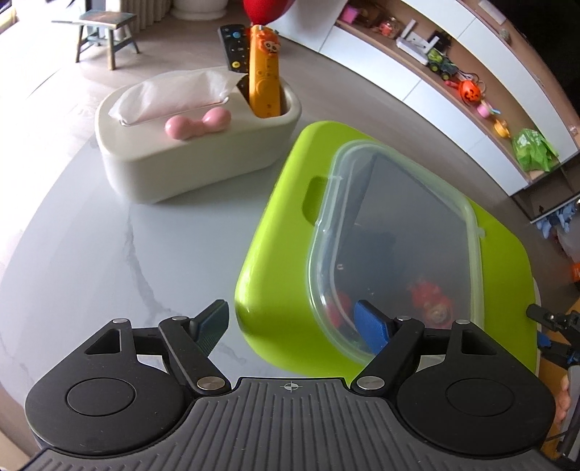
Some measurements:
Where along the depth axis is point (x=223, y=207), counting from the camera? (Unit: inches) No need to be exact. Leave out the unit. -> 13
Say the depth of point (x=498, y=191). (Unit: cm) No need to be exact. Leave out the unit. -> 165
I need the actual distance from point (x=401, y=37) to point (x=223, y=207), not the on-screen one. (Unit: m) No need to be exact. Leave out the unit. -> 1.85
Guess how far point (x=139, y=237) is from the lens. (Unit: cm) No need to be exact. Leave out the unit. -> 28
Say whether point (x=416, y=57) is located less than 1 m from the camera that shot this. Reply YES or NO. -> NO.
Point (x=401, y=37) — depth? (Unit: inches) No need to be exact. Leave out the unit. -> 52
